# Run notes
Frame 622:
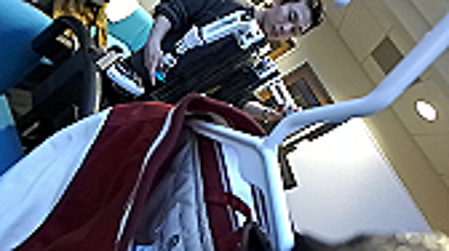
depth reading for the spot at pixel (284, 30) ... 1.068 meters
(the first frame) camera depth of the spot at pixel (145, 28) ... 1.961 meters
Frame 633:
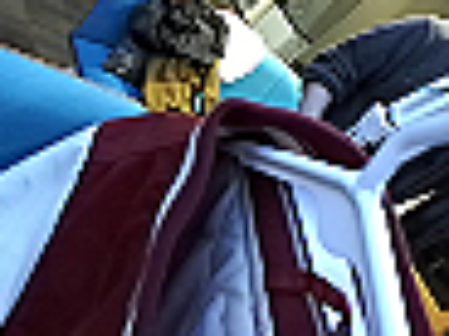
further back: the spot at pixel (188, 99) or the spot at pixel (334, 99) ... the spot at pixel (188, 99)
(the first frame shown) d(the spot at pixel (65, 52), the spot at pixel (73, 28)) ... 0.161 meters
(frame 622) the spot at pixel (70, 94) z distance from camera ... 0.613 meters
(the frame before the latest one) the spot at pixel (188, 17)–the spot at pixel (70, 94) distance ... 0.614 meters
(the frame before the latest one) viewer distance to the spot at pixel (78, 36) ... 0.635 meters
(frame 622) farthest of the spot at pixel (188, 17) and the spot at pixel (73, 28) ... the spot at pixel (188, 17)
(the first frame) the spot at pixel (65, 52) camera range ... 0.785 meters
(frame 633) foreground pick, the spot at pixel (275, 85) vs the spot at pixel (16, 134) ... the spot at pixel (16, 134)
